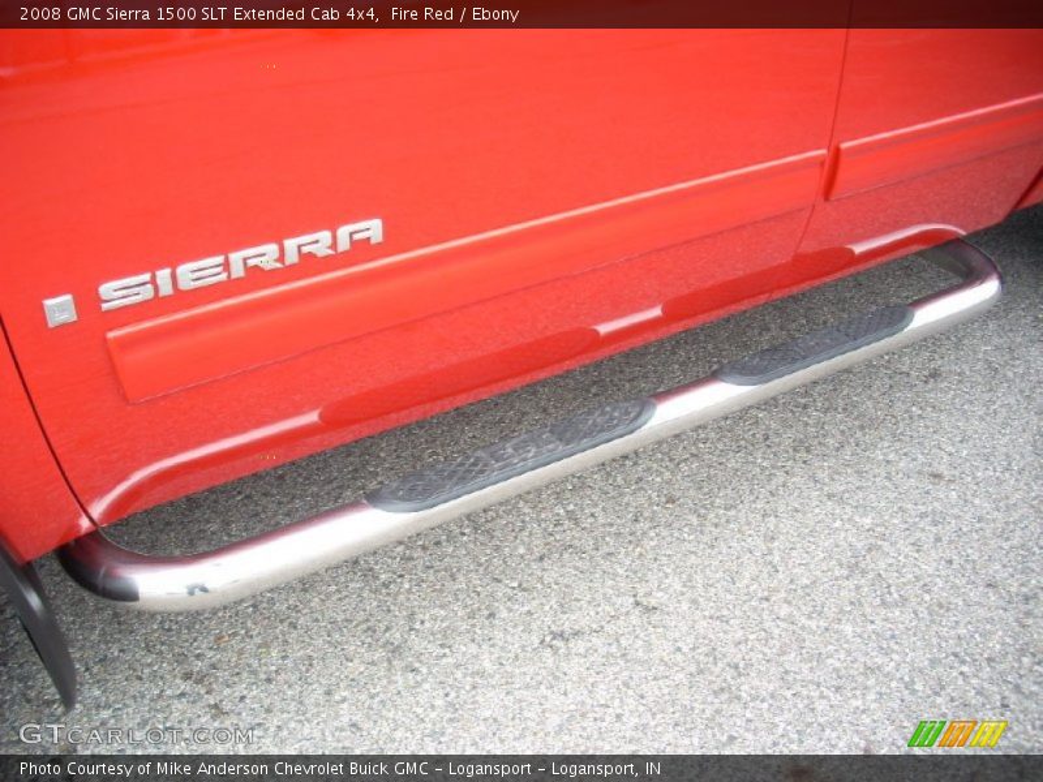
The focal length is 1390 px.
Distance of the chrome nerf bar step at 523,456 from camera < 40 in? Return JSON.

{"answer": false}

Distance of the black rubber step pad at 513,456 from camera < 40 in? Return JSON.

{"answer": false}

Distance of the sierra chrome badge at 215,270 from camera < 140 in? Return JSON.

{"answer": true}

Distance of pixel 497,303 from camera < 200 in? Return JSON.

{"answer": true}

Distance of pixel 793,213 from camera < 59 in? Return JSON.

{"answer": false}

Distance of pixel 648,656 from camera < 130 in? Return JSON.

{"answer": true}

